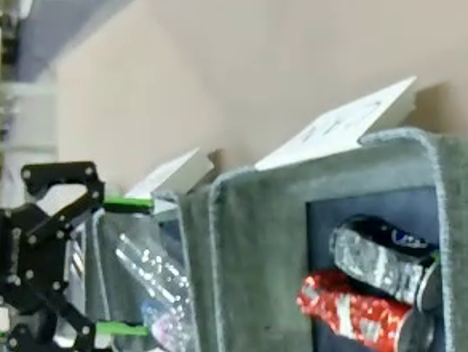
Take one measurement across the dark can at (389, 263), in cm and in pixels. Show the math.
Physical span ≈ 5.2 cm
Edges: (377, 288), (405, 230)
Span in the image = √((405 - 377)² + (288 - 230)²) = 64 px
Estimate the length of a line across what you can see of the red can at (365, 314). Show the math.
Physical span ≈ 4.0 cm
Edges: (354, 338), (375, 296)
Span in the image = √((375 - 354)² + (338 - 296)²) = 47 px
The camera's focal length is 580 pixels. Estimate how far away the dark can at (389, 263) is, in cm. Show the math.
Depth = focal length × physical span / span in the image = 580 × 5.2 / 64 = 47.1 cm
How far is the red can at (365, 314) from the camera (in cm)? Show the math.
Depth = focal length × physical span / span in the image = 580 × 4.0 / 47 = 49.4 cm
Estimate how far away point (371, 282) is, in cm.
46.5
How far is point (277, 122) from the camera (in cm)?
66.7
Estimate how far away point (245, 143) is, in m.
0.720
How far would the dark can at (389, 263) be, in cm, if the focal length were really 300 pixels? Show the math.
Depth = focal length × physical span / span in the image = 300 × 5.2 / 64 = 24.4 cm
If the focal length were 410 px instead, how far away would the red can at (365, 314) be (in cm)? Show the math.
Depth = focal length × physical span / span in the image = 410 × 4.0 / 47 = 34.9 cm
